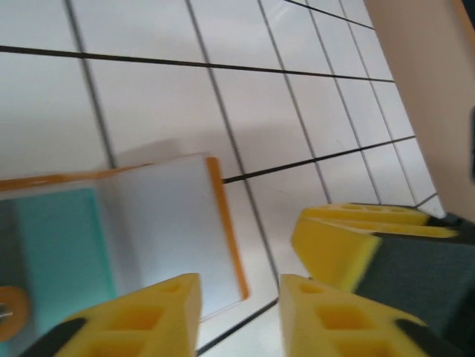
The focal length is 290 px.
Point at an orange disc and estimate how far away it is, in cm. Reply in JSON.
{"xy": [13, 300], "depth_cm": 12.3}
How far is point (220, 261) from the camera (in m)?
0.20
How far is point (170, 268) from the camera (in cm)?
17.2
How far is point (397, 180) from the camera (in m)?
0.40
